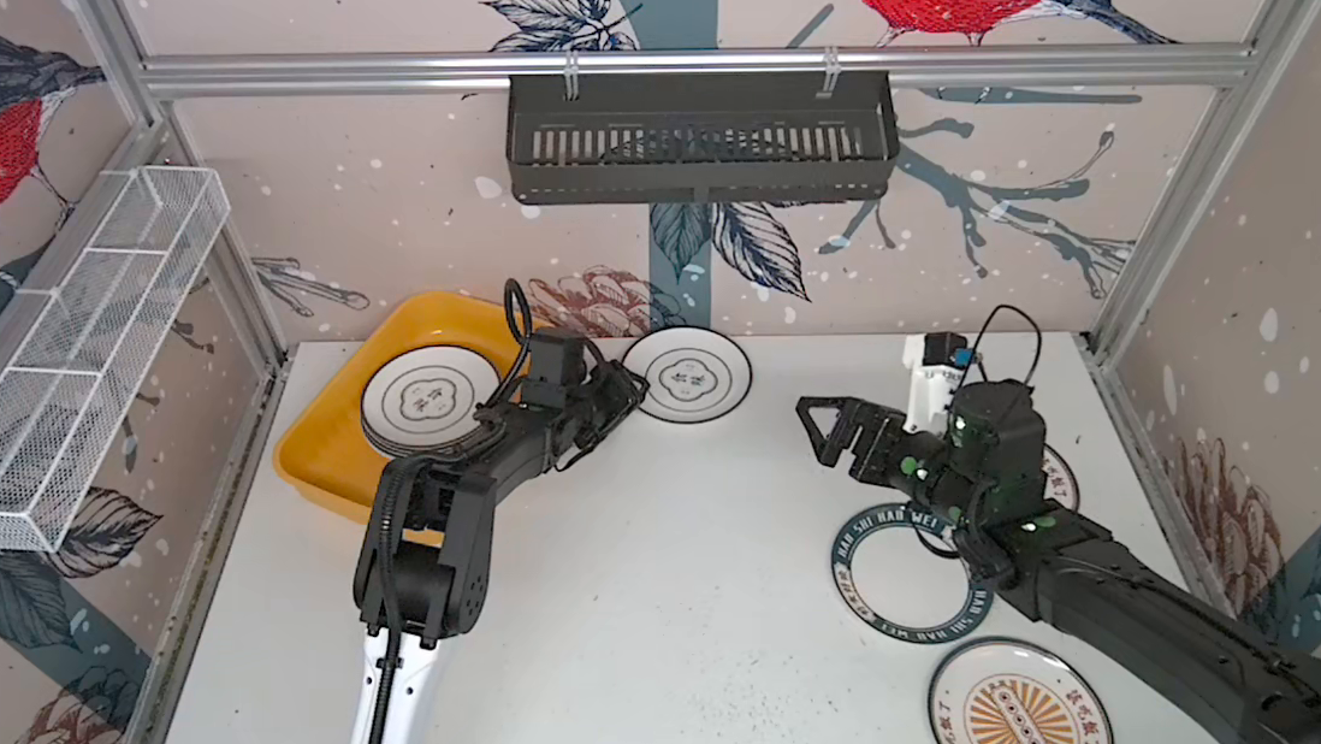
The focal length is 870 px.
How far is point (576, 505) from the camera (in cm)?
100.1
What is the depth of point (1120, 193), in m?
1.078
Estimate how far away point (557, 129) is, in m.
0.959
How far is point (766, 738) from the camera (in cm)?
87.9
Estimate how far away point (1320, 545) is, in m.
0.867
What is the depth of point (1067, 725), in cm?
88.0
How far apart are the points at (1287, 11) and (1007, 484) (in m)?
0.635
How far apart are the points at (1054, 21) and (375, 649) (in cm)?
91.9
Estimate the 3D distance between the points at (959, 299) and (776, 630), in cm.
56.6
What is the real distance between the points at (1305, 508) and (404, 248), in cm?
106.1
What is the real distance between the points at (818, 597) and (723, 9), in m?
0.647
